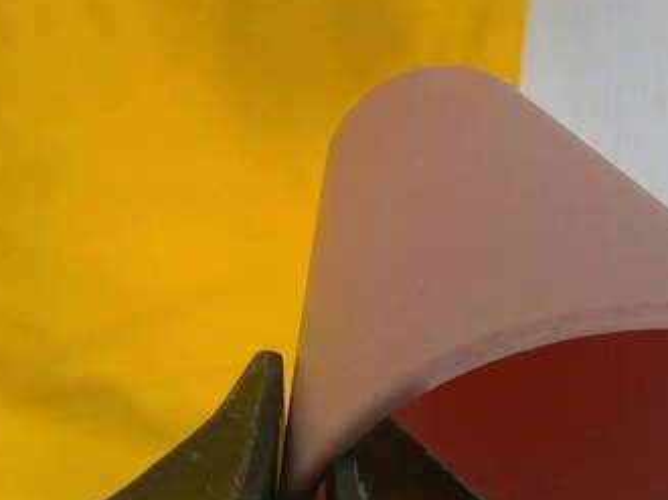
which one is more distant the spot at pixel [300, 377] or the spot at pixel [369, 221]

The spot at pixel [369, 221] is further.

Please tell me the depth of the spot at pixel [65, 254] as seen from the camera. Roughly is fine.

Estimated at 0.28m.

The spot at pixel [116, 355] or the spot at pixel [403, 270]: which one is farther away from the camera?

Looks like the spot at pixel [116, 355].

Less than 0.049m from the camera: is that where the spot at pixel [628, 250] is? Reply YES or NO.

NO

